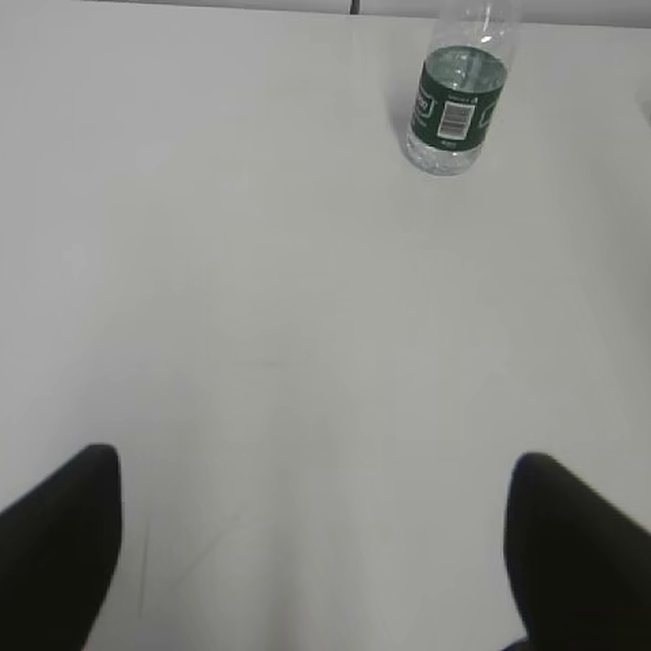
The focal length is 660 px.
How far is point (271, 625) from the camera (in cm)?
30.7
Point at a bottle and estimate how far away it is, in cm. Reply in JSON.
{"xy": [474, 44], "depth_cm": 44.9}
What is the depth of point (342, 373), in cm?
39.7
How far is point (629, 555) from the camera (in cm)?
8.5
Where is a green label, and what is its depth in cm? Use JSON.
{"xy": [449, 118], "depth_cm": 48.1}
